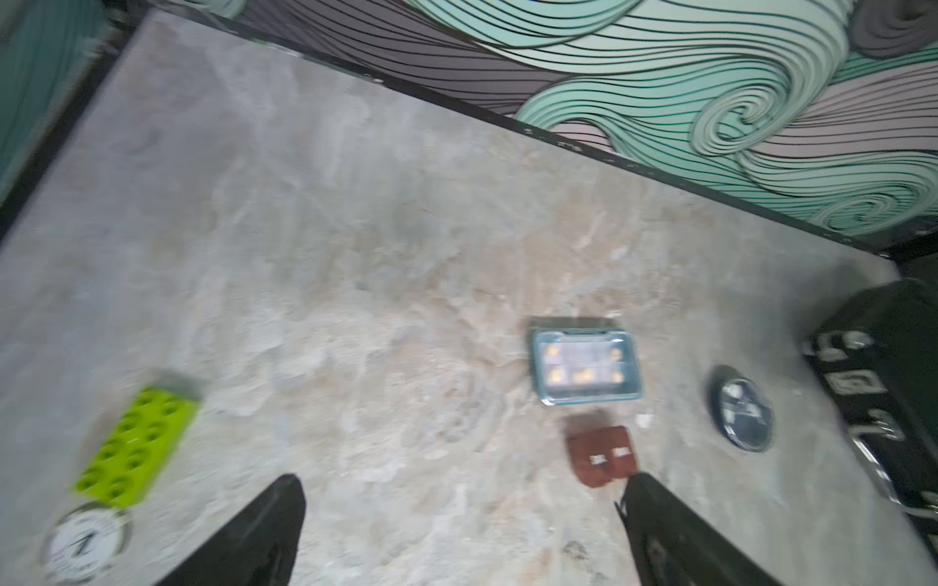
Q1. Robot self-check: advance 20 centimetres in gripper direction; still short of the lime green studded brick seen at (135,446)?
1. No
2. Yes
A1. 1. No

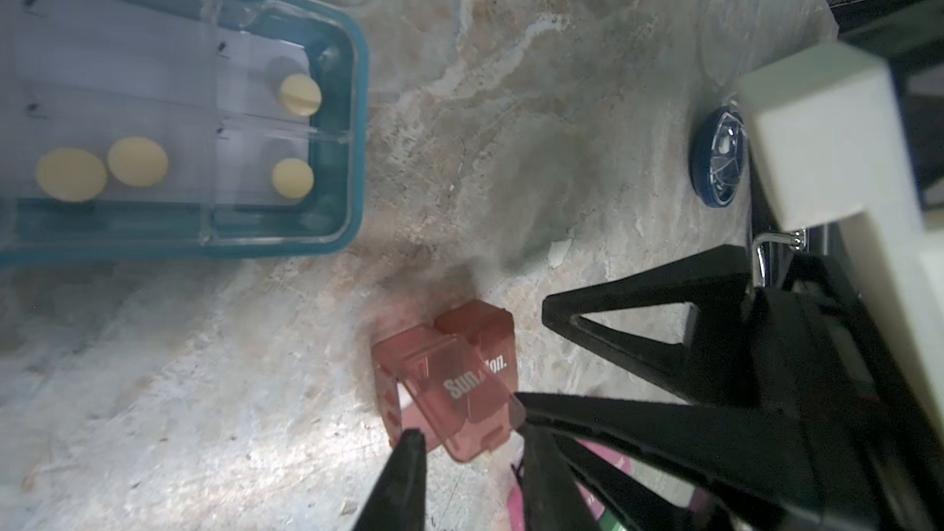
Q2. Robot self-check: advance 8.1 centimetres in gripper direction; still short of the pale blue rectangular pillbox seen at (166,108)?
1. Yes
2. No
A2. 2. No

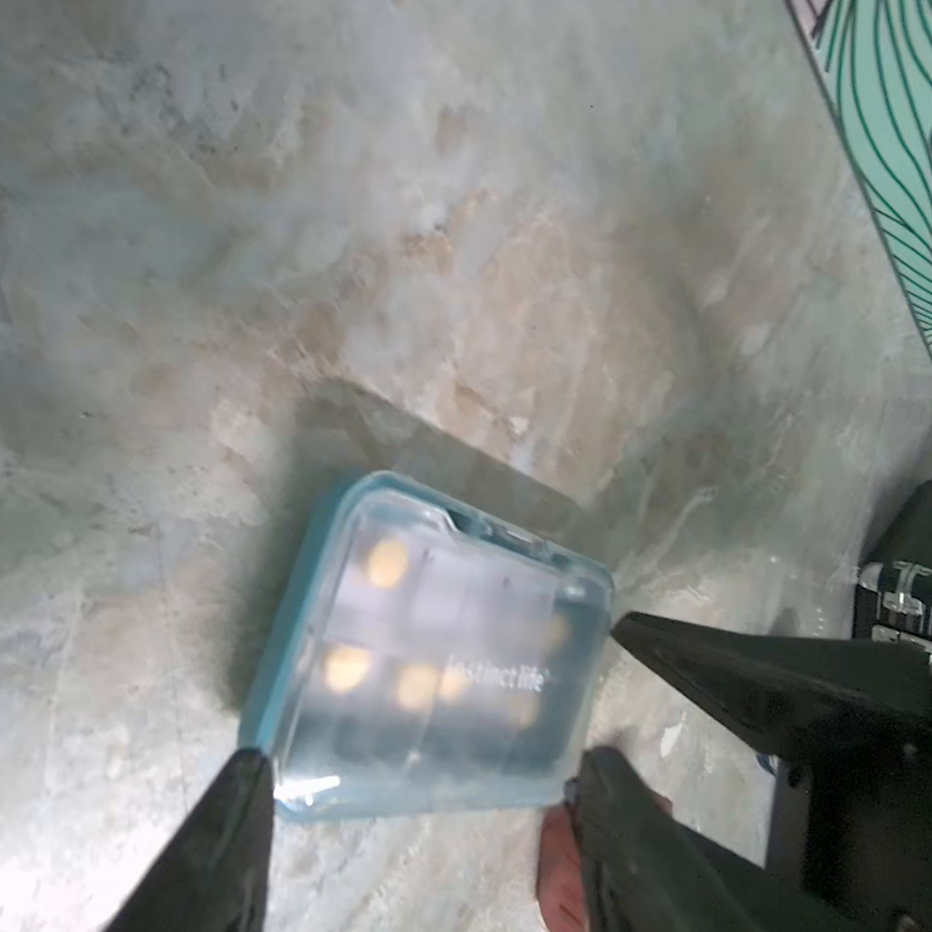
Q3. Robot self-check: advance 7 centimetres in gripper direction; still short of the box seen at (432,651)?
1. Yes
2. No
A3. 2. No

